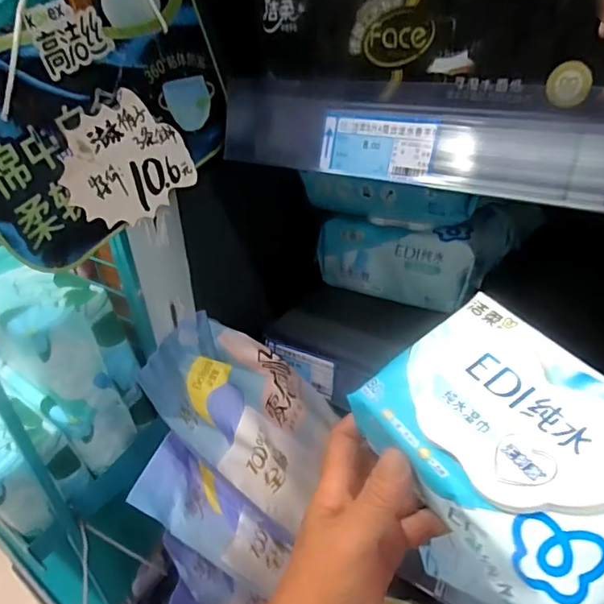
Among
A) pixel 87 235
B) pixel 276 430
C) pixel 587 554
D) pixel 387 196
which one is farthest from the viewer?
pixel 387 196

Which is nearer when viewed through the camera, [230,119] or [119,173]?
[119,173]

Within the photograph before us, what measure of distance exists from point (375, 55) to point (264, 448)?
0.280 metres

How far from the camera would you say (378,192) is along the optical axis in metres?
0.518

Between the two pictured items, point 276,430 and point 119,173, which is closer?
point 119,173

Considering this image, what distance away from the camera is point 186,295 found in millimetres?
432

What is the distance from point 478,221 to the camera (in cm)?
55.2

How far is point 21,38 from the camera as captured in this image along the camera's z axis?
305mm

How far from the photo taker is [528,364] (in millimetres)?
270

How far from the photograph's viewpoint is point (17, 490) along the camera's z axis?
1.442 feet

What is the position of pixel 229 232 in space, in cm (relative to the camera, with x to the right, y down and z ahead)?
(-7.3, -6.8, 52.2)

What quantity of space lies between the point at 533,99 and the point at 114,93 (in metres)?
0.263

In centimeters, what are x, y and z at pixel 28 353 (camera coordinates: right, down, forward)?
(-23.1, 4.3, 42.5)

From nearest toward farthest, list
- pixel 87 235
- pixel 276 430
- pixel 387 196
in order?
pixel 87 235 < pixel 276 430 < pixel 387 196

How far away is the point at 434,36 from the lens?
32.9 centimetres

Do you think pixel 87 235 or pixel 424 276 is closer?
pixel 87 235

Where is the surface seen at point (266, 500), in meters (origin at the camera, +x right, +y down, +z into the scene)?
(-0.026, 0.146, 0.369)

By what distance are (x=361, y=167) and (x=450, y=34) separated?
0.091 meters

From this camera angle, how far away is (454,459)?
25.2 centimetres

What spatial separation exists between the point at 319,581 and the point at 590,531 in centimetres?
14.0

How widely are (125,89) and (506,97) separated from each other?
24.7 cm

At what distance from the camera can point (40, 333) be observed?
412 mm

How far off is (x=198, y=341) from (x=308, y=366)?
131 millimetres
